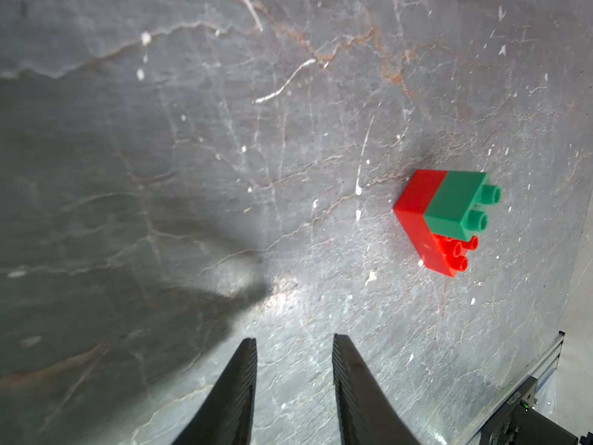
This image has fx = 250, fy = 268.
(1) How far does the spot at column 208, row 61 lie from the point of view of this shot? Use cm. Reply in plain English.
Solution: From the lens, the spot at column 208, row 61 is about 8.1 centimetres away.
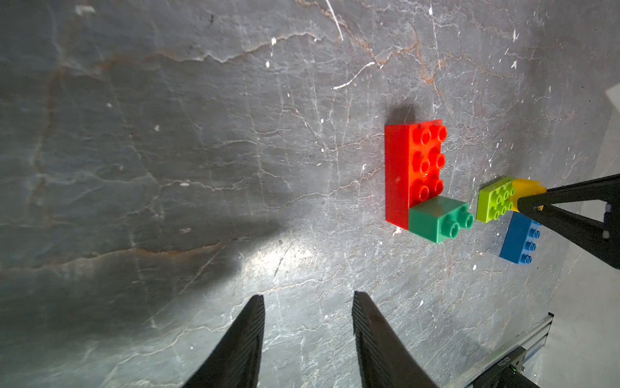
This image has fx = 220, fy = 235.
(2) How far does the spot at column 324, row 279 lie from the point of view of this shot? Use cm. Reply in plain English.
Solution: From the lens, the spot at column 324, row 279 is about 13.9 centimetres away.
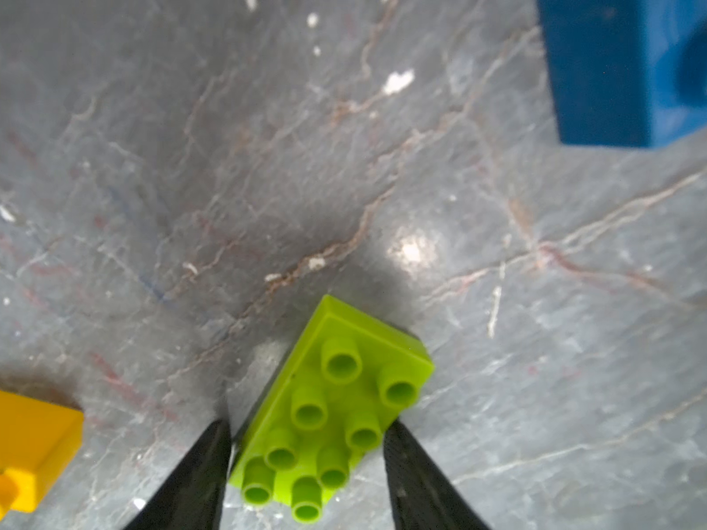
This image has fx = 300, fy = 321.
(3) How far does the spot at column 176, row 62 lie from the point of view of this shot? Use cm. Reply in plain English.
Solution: From the lens, the spot at column 176, row 62 is about 5.5 centimetres away.
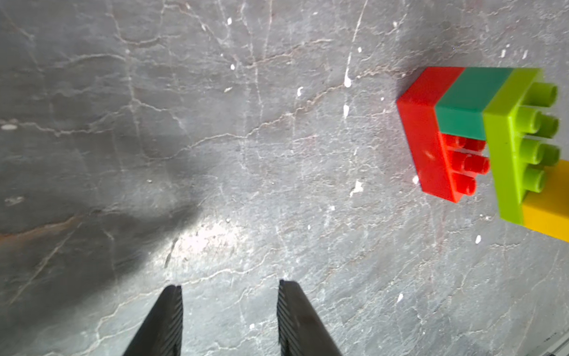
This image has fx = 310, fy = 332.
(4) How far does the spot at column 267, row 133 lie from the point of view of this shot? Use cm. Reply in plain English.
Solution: From the lens, the spot at column 267, row 133 is about 12.4 centimetres away.
